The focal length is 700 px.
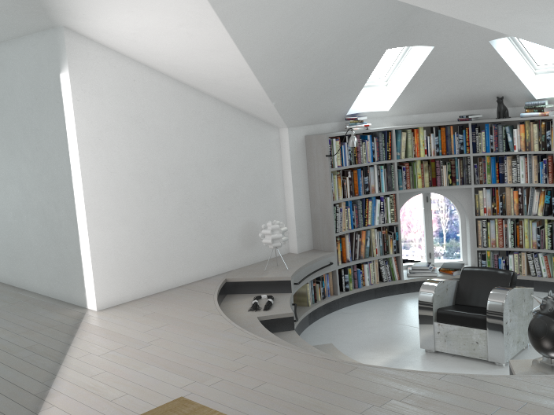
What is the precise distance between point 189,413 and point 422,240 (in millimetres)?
23707

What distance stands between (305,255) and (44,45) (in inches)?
144

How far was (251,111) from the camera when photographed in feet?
24.9

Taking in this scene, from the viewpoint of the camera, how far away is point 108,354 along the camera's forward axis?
5.29 meters

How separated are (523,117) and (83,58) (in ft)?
16.3

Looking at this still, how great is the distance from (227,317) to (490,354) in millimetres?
2363

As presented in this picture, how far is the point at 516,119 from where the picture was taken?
8.13 meters

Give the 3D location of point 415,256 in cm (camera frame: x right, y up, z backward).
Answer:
(501, -177, -2542)

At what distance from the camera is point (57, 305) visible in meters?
6.77

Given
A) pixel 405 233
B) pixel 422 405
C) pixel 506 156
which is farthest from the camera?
pixel 405 233

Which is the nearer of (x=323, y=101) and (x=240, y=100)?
(x=240, y=100)

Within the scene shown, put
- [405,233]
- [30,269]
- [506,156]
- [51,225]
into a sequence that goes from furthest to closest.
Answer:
[405,233]
[506,156]
[30,269]
[51,225]

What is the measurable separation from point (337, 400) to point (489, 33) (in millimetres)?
4595

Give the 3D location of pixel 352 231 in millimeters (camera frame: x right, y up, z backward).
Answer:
(886, -282, -8284)

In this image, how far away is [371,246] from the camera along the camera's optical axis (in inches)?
336

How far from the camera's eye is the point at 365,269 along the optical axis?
8486mm

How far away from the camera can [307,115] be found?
26.0 feet

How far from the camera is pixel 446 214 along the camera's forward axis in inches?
1008

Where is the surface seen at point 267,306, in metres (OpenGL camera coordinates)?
(-0.09, -0.95, -6.69)

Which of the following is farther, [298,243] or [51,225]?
[298,243]

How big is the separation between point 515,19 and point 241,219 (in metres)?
4.09

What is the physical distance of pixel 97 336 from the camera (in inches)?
225

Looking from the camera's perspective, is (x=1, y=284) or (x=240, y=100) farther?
(x=1, y=284)
